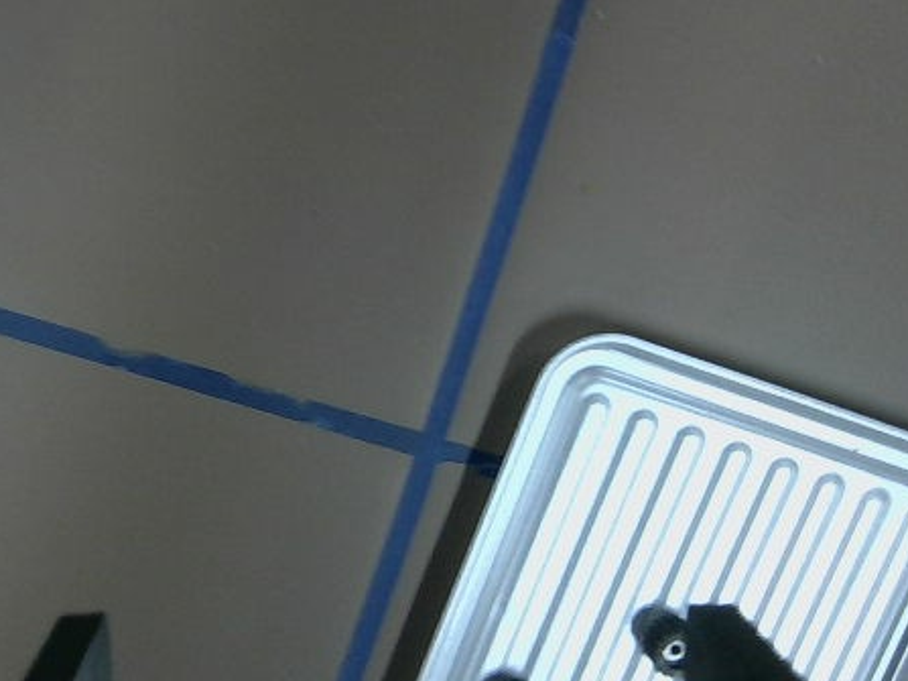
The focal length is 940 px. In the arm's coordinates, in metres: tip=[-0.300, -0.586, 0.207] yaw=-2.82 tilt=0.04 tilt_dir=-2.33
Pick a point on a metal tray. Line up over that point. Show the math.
Metal tray: at (667, 478)
Where the gripper would land: (337, 397)
Offset right in the image ≈ 0.130 m
Offset up in the image ≈ -0.037 m
Image right, in the arm's axes = (cos(yaw), sin(yaw)) = (cos(-2.82), sin(-2.82)) = (-0.949, -0.316)
Image up, in the arm's axes = (-sin(yaw), cos(yaw)) = (0.316, -0.949)
Move = offset right · image right + offset up · image up = 0.130 · (-0.949, -0.316) + (-0.037) · (0.316, -0.949) = (-0.135, -0.006) m
Target = tip + move = (-0.300, -0.586) + (-0.135, -0.006) = (-0.435, -0.592) m
Length of the move = √((-0.135)² + (-0.006)²) = 0.135 m
Lined up already (within 0.02 m)? 0.135 ≥ 0.02, so no
